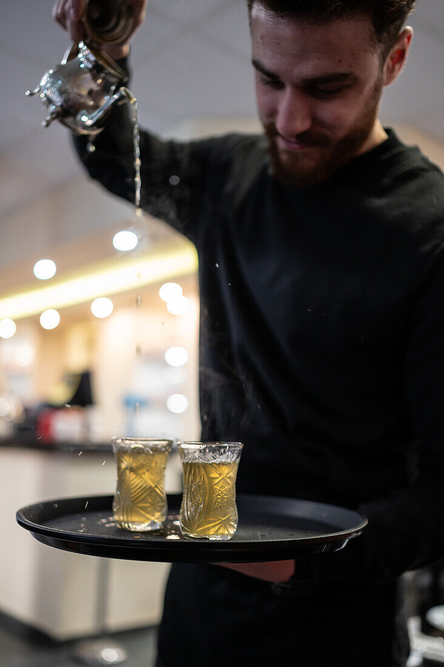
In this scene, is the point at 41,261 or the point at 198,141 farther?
the point at 41,261

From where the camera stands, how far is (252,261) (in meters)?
1.15

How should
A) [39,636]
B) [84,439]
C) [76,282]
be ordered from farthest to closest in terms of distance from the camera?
[76,282]
[84,439]
[39,636]

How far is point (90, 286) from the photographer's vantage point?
658 cm

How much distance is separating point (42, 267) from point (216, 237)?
540 centimetres

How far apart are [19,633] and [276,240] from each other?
3.11 m

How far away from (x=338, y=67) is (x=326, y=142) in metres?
0.13

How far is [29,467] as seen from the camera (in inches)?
144

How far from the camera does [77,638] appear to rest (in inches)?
132

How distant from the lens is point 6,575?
3.58 metres

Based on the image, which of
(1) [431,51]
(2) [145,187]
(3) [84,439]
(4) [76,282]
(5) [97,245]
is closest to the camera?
(2) [145,187]

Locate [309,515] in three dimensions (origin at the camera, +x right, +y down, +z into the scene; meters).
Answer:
(0.13, 0.27, 0.94)

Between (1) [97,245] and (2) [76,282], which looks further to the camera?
(2) [76,282]

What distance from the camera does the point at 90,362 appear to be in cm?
833

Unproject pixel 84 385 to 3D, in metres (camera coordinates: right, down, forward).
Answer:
(-0.89, 0.34, 4.18)

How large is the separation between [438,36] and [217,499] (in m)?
2.57

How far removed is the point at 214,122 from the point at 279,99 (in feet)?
9.02

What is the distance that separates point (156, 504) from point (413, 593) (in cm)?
249

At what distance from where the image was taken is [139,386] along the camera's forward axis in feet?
24.4

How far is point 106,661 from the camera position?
3.15 meters

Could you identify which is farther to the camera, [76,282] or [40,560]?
[76,282]

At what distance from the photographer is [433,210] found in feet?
3.56

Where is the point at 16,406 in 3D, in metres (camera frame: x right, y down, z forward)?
(-2.32, 0.82, 7.24)
